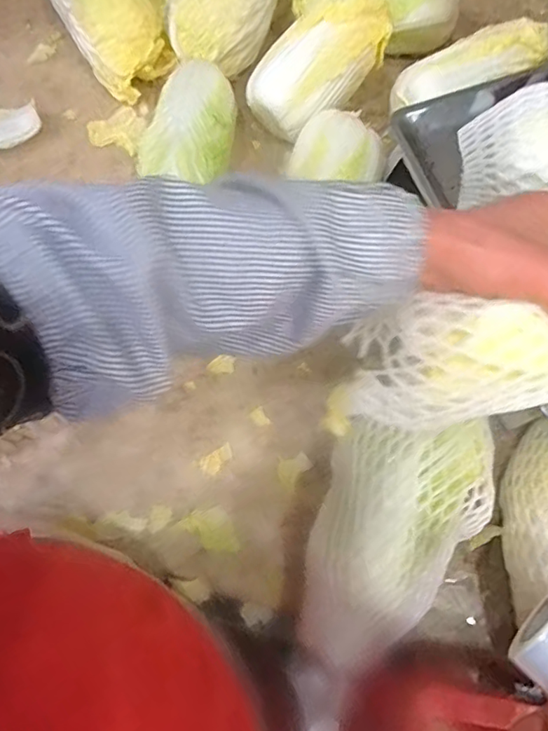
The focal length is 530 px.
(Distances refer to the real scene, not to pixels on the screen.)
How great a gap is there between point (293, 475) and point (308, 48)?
0.439 meters

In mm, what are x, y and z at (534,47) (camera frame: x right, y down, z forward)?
(274, -332, 549)

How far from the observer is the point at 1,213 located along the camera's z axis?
25.8 cm

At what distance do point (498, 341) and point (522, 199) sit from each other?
94mm

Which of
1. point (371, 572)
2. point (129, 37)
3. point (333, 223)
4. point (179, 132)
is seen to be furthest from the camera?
point (129, 37)

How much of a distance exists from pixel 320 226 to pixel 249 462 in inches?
11.15

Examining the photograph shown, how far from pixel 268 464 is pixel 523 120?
36.1 cm

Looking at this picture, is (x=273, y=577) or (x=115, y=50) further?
(x=115, y=50)

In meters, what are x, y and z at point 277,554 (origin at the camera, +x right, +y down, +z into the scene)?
(0.004, 0.176, 0.480)

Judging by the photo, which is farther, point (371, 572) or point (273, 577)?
point (273, 577)

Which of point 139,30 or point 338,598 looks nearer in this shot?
point 338,598

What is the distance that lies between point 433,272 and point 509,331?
0.056 m

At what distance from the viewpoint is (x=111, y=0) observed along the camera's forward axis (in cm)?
59.6

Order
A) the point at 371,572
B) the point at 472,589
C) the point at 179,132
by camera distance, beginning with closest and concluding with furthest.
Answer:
the point at 371,572 → the point at 472,589 → the point at 179,132

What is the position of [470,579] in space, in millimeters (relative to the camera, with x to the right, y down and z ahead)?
(182, 199, 471)

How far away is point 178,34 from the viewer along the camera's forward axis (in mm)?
588

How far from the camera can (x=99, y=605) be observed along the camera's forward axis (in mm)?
278

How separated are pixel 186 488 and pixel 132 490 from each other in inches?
2.02

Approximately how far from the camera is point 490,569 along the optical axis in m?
0.470

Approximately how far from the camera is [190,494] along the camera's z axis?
1.645 ft

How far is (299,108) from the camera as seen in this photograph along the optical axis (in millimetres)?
572

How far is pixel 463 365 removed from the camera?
30.7 cm

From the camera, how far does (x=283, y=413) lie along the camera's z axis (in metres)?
0.528
